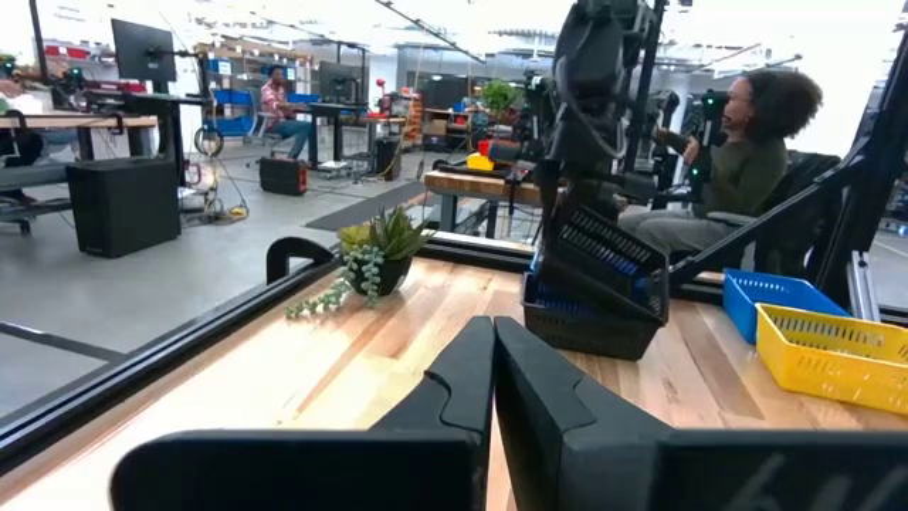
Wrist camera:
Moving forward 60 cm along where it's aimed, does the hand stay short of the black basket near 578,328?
nope

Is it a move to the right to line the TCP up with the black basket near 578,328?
yep

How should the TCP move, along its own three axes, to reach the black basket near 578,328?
11.9 cm to the right, 18.4 cm down, 34.4 cm forward

